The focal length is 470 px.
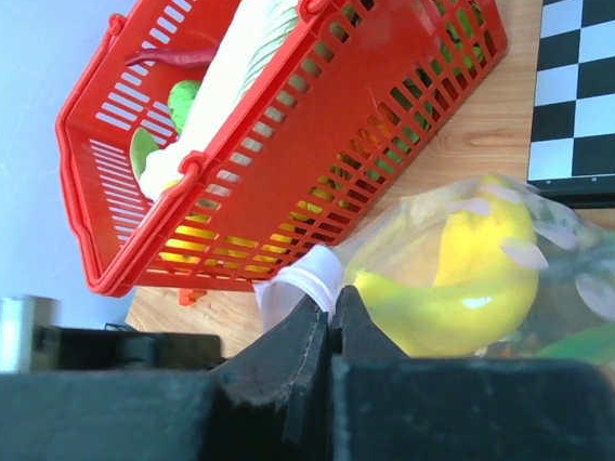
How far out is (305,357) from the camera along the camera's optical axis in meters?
0.087

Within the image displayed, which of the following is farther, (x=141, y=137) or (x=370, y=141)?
(x=141, y=137)

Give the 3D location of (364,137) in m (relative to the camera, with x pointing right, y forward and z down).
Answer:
(0.056, 0.449, -0.090)

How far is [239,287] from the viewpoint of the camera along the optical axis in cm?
50.6

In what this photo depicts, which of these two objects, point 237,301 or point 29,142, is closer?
point 237,301

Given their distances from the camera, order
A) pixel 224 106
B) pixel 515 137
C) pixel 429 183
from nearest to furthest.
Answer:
pixel 224 106 < pixel 515 137 < pixel 429 183

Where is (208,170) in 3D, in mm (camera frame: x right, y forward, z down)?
(-74, 363, -46)

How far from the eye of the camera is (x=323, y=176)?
463 mm

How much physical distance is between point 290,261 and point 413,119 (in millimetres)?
202

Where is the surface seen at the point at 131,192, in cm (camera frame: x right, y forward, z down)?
(-20.2, 56.0, -4.5)

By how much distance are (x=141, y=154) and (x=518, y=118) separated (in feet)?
1.402

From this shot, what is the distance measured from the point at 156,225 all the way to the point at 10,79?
0.521m

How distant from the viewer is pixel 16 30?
28.45 inches

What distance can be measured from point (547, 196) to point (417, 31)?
17.9 centimetres

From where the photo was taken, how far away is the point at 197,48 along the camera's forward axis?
1.972 ft

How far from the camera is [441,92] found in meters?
0.459

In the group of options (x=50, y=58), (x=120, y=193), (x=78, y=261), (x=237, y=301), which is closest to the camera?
(x=120, y=193)

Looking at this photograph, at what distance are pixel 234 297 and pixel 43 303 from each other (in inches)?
21.77

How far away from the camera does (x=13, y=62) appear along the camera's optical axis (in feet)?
2.381

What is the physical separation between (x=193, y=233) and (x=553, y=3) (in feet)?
1.300

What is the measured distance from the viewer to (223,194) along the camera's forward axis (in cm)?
40.9

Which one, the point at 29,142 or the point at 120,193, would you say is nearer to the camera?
the point at 120,193

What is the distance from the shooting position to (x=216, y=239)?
43.7 cm
